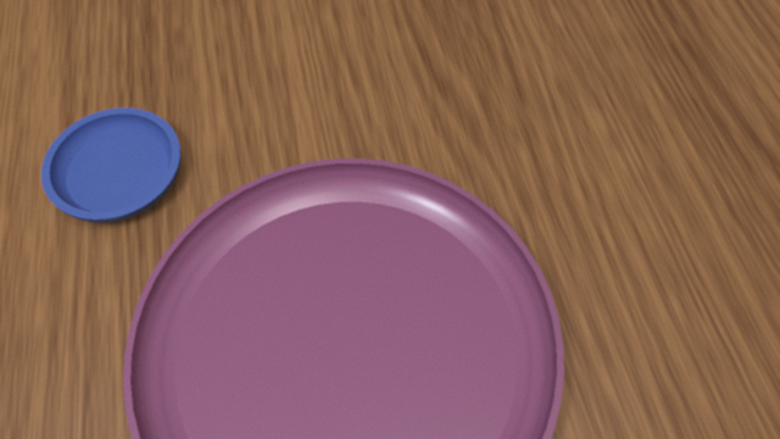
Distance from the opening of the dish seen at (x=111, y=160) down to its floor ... 0.009 metres
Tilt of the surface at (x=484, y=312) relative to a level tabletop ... 0 degrees
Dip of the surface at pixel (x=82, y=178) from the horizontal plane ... 0 degrees
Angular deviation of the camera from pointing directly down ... 30 degrees
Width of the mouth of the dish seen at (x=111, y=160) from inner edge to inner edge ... 0.059 metres
